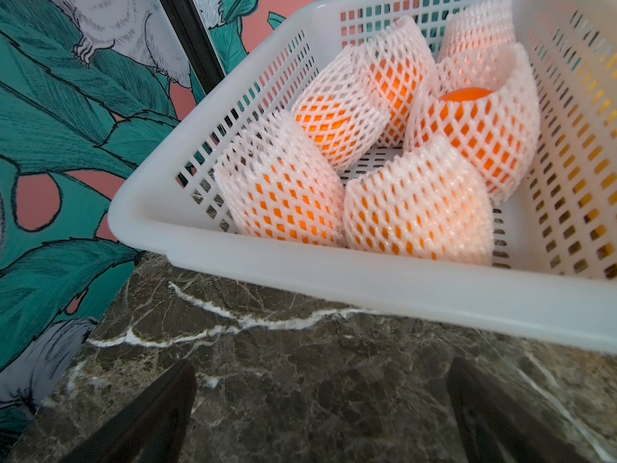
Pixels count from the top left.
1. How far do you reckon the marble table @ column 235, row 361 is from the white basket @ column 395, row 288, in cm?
14.9
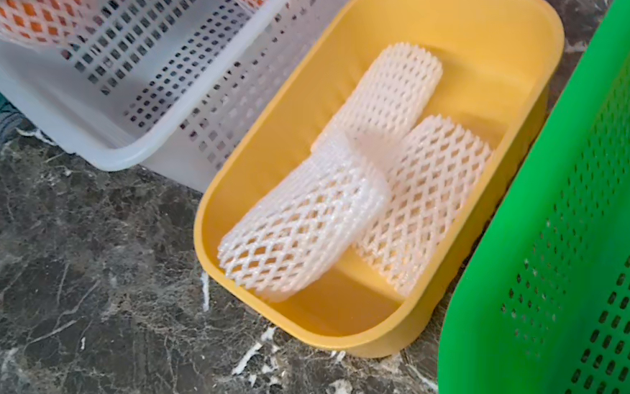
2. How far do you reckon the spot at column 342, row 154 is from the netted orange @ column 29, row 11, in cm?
19.6
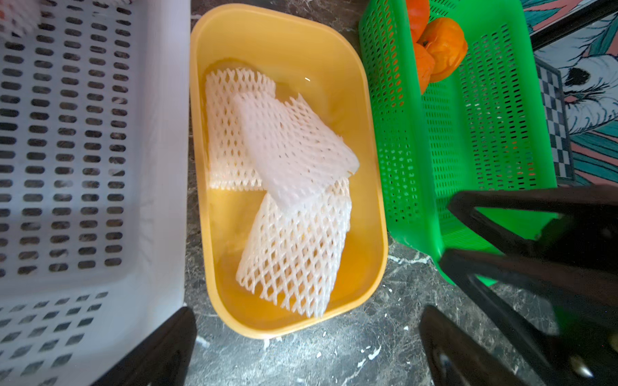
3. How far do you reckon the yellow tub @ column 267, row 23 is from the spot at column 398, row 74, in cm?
13.8
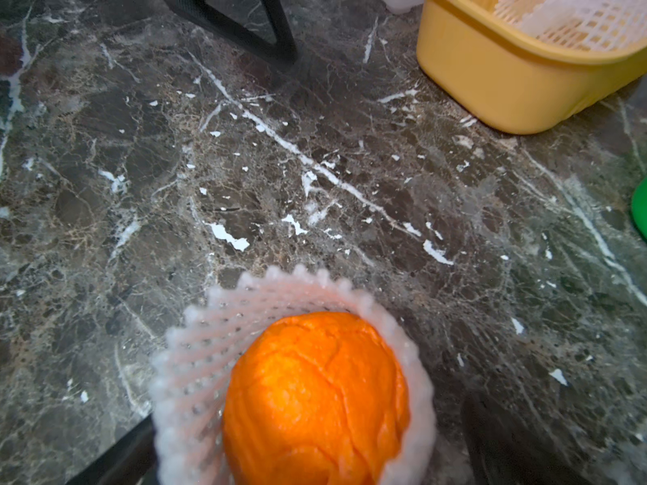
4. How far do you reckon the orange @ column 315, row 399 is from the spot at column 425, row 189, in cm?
16.2
